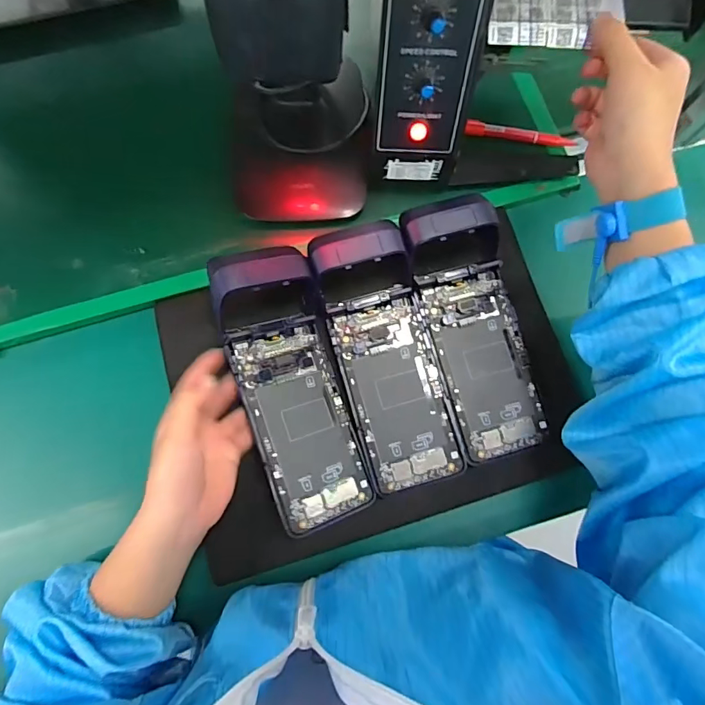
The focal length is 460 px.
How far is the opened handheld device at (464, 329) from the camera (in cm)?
39.1
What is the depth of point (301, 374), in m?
0.341
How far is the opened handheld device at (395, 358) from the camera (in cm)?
37.8
